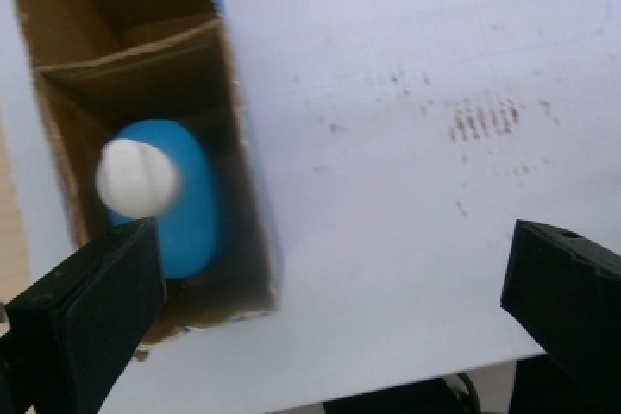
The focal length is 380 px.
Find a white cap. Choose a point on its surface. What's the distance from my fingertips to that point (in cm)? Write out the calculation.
Where the fingertips would meet: at (327, 232), depth ≈ 11.4 cm
White cap: at (138, 178), depth ≈ 15.3 cm
Ahead = object depth - fingertip depth = 15.3 - 11.4 = 3.9 cm
Right of the fingertips ≈ -7.4 cm
Down from the fingertips ≈ -1.9 cm
Total distance = sqrt(ahead^2 + right^2 + down^2) = sqrt(3.9^2 + (-7.4)^2 + (-1.9)^2) = 8.6 cm
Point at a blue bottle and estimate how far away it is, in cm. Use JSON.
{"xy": [175, 207], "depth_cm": 17.5}
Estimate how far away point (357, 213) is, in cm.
36.1
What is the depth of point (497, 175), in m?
0.37
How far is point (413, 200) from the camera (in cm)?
36.3
